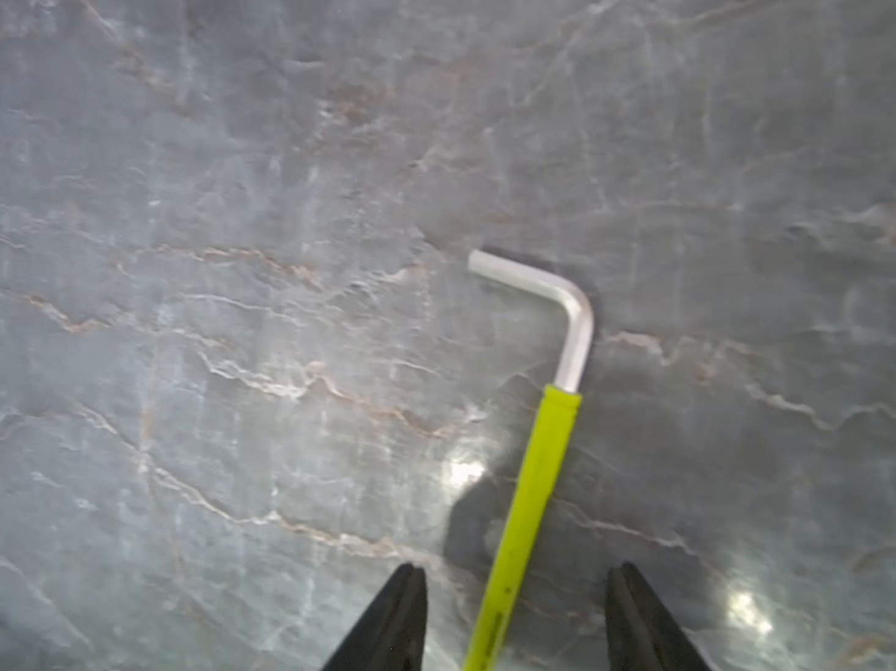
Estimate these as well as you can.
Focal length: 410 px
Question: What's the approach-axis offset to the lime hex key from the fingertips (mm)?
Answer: 27 mm

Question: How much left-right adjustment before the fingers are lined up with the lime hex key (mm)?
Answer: right by 5 mm

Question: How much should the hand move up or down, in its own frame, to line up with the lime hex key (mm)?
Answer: up by 61 mm

